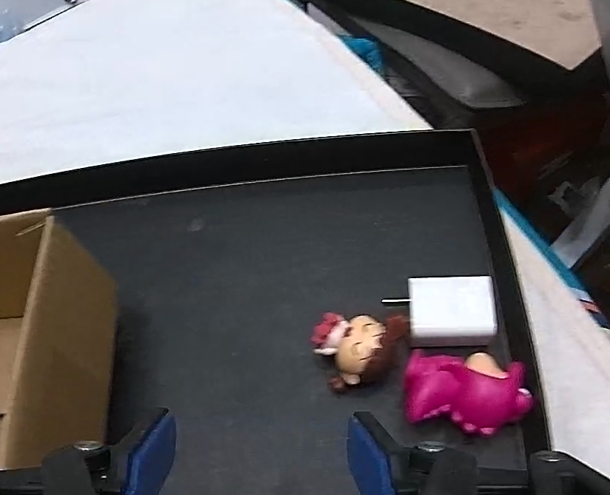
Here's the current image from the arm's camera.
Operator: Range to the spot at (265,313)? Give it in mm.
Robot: ~323 millimeters.
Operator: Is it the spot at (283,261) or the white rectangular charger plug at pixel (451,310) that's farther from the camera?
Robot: The spot at (283,261).
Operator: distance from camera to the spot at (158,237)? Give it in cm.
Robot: ~36.1 centimeters.
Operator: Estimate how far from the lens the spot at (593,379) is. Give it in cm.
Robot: ~27.4 centimeters.
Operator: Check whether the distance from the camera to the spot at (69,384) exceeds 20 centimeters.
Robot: Yes.
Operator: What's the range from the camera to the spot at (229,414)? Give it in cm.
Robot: ~28.8 centimeters.
